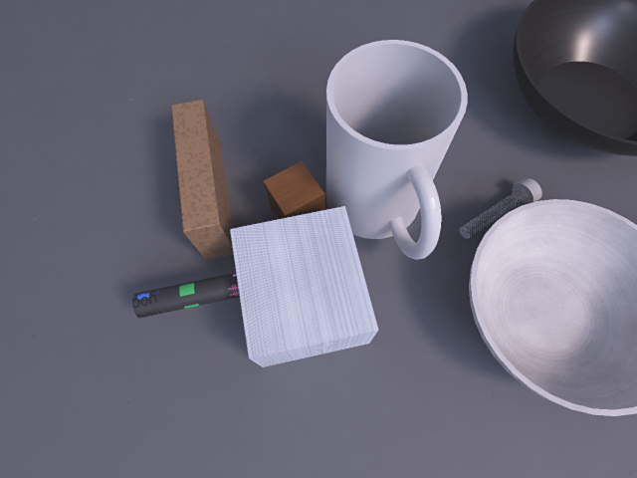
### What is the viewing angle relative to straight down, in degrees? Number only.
22

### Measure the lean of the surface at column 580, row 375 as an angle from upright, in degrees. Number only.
48

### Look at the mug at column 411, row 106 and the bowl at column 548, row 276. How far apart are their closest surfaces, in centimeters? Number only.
2.7

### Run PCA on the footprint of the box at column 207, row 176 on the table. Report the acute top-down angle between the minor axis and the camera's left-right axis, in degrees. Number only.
10

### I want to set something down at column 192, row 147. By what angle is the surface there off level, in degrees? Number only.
0

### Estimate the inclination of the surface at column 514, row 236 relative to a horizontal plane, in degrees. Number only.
57

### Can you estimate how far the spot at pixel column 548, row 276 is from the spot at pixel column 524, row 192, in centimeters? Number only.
6.2

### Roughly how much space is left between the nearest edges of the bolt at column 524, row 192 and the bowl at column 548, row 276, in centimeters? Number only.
1.7

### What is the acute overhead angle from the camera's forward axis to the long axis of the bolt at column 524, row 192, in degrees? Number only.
59

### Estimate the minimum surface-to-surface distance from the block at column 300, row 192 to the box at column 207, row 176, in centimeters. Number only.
3.0

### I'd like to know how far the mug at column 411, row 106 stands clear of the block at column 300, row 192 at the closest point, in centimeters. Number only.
0.6

